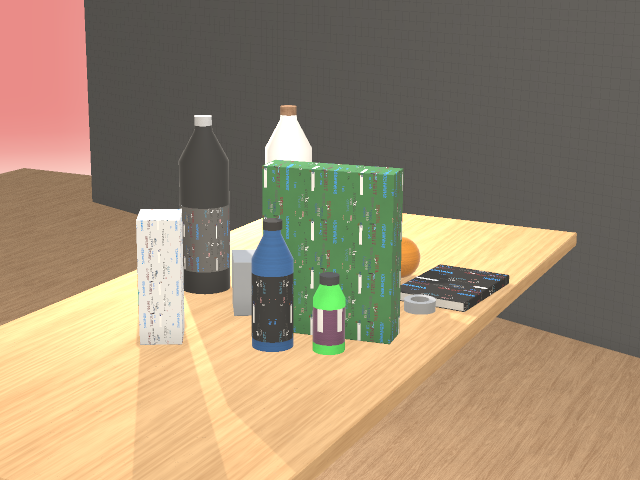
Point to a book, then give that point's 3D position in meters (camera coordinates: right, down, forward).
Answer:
[455, 286], at (0.240, 0.082, 2.024)

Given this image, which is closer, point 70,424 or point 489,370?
point 70,424

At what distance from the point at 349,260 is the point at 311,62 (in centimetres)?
370.6

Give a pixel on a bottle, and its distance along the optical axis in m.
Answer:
[272, 290], 1.709 m

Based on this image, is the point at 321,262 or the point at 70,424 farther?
the point at 321,262

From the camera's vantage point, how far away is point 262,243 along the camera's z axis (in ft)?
5.614

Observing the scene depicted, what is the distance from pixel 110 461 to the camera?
4.453 ft

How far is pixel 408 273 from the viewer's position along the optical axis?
210.9cm

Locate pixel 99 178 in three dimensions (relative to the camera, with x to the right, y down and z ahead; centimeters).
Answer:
(-132.4, -36.9, 685.1)

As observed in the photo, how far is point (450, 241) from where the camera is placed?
240.8 cm

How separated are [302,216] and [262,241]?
0.090m

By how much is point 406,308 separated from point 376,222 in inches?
9.91

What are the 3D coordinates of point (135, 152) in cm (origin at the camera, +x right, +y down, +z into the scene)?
(-105.6, -50.1, 653.2)

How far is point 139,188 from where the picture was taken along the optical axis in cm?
656.2

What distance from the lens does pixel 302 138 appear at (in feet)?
6.958

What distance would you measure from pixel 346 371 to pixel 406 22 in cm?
344.8

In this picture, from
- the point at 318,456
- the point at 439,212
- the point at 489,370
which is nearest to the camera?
the point at 318,456

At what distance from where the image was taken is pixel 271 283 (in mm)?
1706

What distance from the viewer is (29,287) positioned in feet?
16.976
